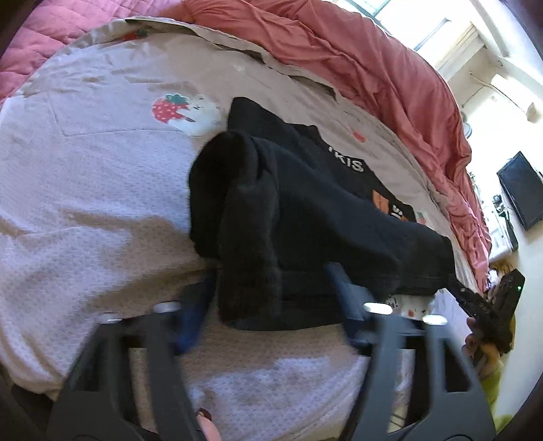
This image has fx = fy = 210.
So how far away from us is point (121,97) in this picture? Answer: Approximately 17.9 centimeters
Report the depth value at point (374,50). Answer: Approximately 43.0 centimeters
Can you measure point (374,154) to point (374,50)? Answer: Approximately 36.5 centimeters
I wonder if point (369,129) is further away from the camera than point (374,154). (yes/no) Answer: Yes
